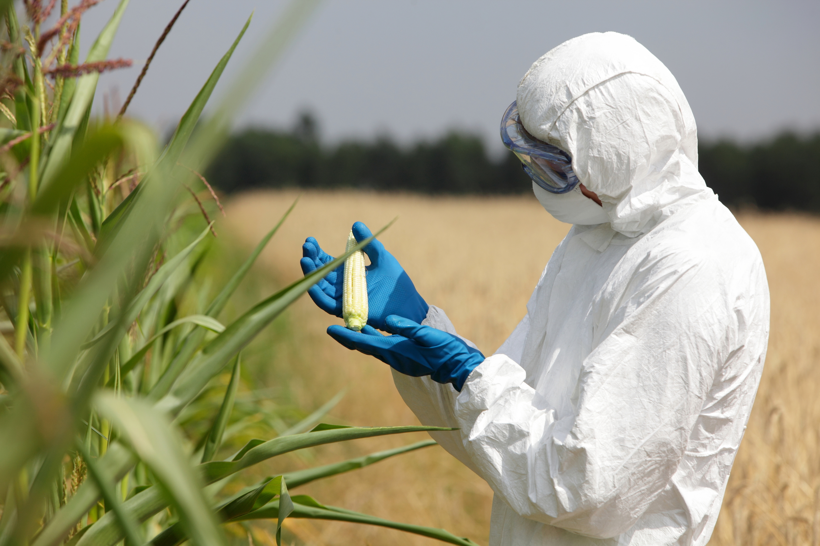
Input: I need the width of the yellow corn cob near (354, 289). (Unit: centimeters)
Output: Roughly 3.8 cm
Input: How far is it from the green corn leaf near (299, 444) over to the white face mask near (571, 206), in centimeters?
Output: Roughly 49.4 cm
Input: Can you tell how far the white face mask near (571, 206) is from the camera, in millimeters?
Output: Roughly 1000 mm
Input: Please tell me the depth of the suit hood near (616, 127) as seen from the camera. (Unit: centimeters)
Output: Roughly 89.5 cm
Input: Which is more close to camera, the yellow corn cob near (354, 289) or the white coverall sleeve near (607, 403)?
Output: The white coverall sleeve
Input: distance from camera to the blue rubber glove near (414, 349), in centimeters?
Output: Roughly 101.8 cm
